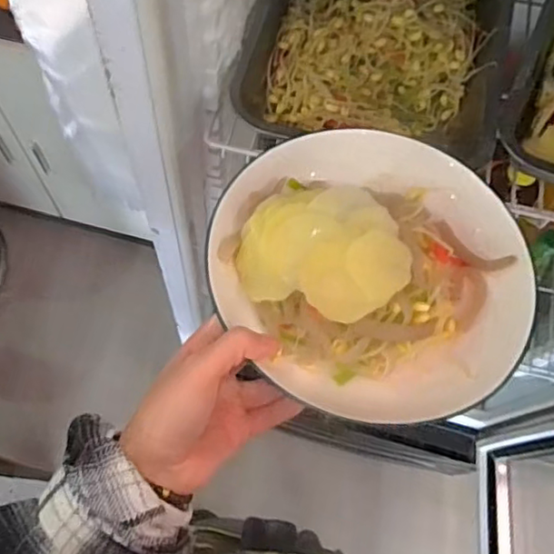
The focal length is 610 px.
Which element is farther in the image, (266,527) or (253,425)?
(266,527)

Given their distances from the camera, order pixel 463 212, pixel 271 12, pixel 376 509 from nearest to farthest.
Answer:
pixel 463 212 < pixel 271 12 < pixel 376 509

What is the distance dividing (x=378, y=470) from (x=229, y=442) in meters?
1.11

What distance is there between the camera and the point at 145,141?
1.647 ft

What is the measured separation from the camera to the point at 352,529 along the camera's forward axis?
1.41 metres

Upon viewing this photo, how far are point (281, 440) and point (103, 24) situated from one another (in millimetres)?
1178

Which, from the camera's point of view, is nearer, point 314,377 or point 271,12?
point 314,377

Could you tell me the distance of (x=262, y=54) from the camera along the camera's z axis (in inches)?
21.12

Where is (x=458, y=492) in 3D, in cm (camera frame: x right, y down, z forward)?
(36.9, 45.0, 137.2)

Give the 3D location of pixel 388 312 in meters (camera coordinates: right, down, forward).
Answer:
(0.064, 0.020, 0.377)

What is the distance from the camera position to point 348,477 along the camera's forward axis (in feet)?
4.67

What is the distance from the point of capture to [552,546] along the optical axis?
1.42 meters

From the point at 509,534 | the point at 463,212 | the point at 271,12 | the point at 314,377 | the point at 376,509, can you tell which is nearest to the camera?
the point at 314,377

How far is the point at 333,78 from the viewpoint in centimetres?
53.6

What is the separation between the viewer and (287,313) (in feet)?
1.29

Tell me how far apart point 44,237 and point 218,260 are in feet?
4.07

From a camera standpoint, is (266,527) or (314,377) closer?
(314,377)

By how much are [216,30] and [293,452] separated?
1133mm

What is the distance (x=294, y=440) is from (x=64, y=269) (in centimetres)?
70.6

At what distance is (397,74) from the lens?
1.796 ft

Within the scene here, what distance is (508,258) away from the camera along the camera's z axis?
0.42m

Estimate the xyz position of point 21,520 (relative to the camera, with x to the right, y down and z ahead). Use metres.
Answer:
(-0.149, 0.141, 0.341)

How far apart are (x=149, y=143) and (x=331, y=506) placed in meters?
1.13
